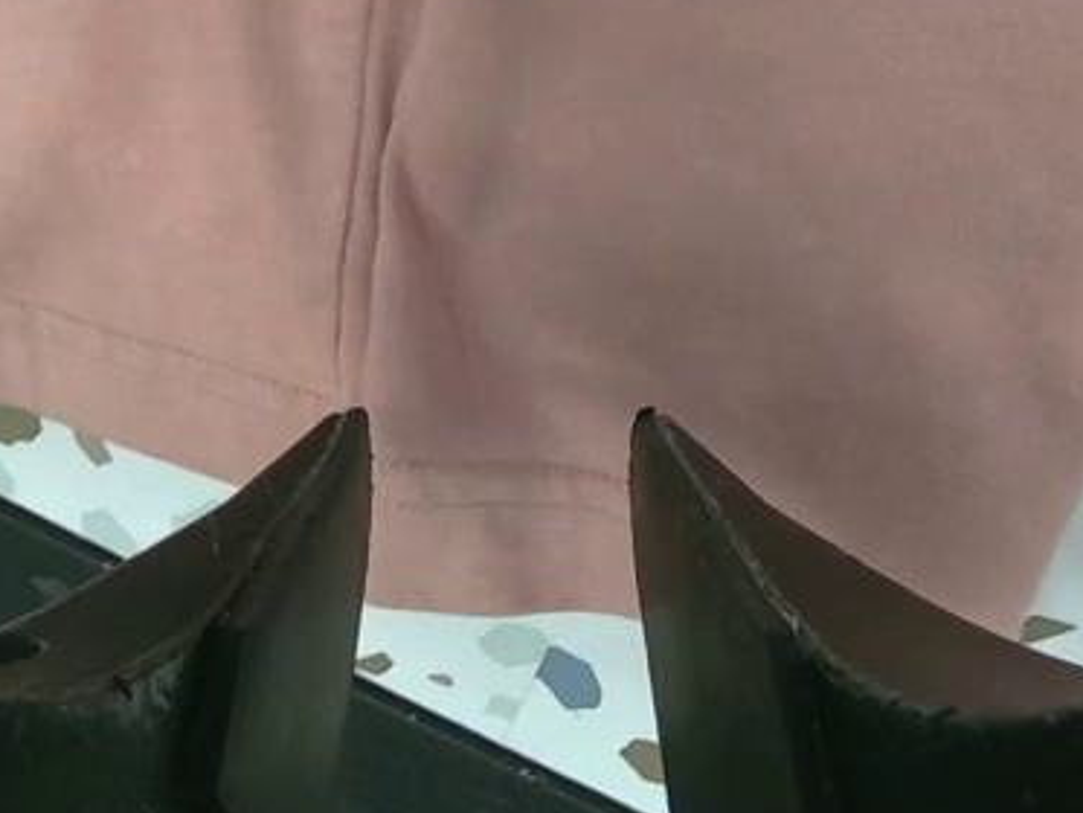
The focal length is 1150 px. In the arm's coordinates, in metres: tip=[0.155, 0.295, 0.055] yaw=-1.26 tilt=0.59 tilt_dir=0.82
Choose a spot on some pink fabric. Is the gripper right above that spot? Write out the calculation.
Pink fabric: pixel (489, 18)
Where the gripper would land: (586, 317)
Error right in the image ≈ -0.016 m
Error up in the image ≈ 0.049 m
Image right, in the arm's axes = (cos(yaw), sin(yaw)) = (cos(-1.26), sin(-1.26)) = (0.306, -0.952)
Image up, in the arm's axes = (-sin(yaw), cos(yaw)) = (0.952, 0.306)
Move = error right * image right + error up * image up = -0.016 * (0.306, -0.952) + 0.049 * (0.952, 0.306) = (0.042, 0.030) m
Target = tip + move = (0.155, 0.295) + (0.042, 0.030) = (0.197, 0.325) m
Distance to move = sqrt(0.042^2 + 0.030^2) = 0.052 m
Lined up (within 0.02 m)? 0.052 >= 0.02, so no
